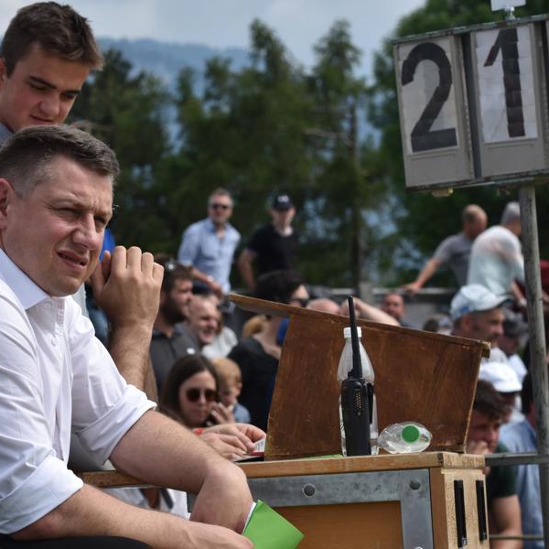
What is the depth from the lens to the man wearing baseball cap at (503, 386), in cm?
757.0
